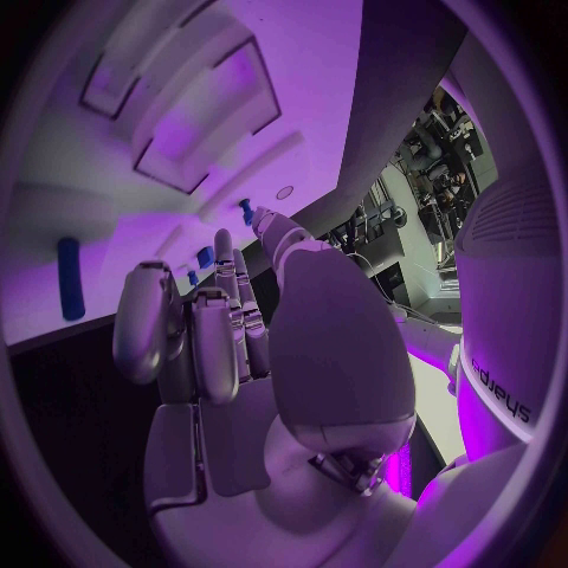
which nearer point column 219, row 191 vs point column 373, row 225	point column 219, row 191
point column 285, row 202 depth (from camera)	202 mm
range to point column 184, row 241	154 mm
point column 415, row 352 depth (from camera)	346 mm
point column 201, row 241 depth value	174 mm
